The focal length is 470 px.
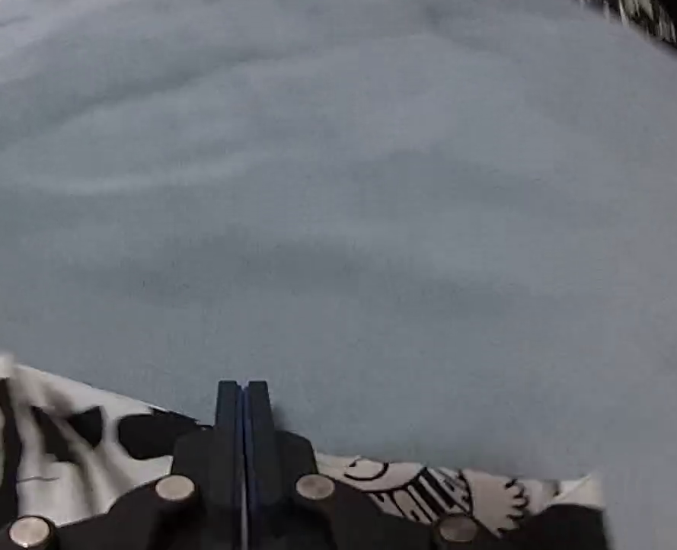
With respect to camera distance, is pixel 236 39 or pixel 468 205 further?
pixel 236 39

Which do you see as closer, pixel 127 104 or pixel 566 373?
pixel 566 373

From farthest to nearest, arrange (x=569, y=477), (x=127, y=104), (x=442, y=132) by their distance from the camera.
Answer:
(x=127, y=104)
(x=442, y=132)
(x=569, y=477)

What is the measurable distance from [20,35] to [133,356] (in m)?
0.452

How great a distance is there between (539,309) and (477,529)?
9.2cm

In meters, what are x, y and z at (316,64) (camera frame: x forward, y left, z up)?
(0.259, 0.009, 0.125)

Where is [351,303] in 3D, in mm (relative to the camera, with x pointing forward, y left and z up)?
(151, -4, -9)

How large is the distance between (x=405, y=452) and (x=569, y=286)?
0.274 ft

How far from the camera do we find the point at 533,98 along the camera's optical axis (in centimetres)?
23.2

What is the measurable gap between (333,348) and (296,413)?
0.024m

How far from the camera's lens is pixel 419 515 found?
0.339ft

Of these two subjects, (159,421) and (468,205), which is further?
(468,205)

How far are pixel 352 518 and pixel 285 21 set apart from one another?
12.97 inches

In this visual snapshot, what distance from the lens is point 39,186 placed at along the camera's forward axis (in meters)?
0.198

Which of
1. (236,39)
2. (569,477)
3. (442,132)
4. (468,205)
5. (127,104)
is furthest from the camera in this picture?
(236,39)

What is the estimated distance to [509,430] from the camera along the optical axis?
4.78 inches

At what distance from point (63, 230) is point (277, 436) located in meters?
0.141

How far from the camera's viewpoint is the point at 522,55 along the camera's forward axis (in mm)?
267

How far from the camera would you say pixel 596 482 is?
107 millimetres

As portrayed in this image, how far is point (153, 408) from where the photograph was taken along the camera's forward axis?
120 millimetres

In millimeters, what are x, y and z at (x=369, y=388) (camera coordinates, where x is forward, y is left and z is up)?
(131, -10, -32)

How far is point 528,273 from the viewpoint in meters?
0.156

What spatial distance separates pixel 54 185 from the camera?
0.646 feet
